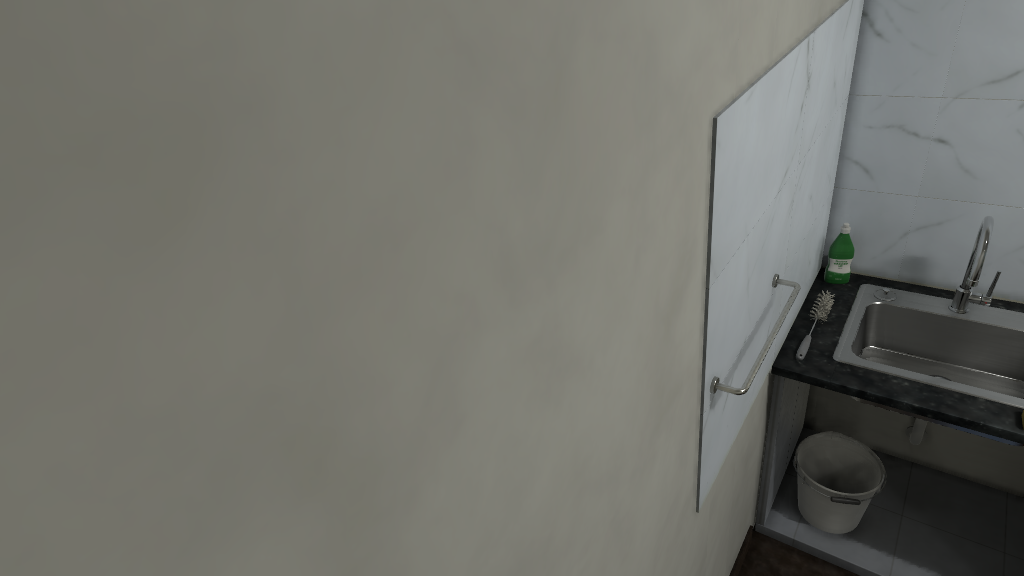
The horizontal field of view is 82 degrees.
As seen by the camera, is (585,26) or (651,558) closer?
(585,26)

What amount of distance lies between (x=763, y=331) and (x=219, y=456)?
1.461m

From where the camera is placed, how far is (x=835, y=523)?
6.914 feet

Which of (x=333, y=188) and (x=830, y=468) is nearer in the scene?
(x=333, y=188)

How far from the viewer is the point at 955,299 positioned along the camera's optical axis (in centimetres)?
184.2

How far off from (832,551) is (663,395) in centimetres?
159.4

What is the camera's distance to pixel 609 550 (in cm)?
94.5

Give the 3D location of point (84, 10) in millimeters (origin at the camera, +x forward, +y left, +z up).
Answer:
(247, 179, 116)

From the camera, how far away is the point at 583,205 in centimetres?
63.1

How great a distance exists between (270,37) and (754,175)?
1.020m

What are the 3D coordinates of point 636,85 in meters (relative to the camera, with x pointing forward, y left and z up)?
(0.671, -0.141, 0.230)

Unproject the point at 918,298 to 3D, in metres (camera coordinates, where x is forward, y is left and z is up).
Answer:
(1.935, -1.332, -0.034)

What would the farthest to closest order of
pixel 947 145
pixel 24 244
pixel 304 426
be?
pixel 947 145, pixel 304 426, pixel 24 244

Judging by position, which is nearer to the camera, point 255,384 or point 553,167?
point 255,384

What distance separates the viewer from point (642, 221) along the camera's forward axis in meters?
0.768

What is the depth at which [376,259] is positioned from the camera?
409 mm

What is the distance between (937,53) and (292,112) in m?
1.956

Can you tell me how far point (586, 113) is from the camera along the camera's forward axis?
0.595 metres

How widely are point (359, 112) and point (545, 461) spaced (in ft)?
1.530

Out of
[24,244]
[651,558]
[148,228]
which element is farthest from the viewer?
[651,558]

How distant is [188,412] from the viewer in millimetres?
322

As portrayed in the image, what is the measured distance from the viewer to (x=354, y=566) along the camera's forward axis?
45.9 centimetres

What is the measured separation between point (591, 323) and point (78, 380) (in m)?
0.527
